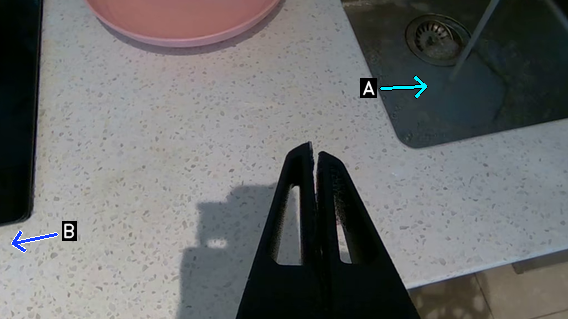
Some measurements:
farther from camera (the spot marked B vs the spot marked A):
The spot marked A.
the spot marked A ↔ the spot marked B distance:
58.3 centimeters.
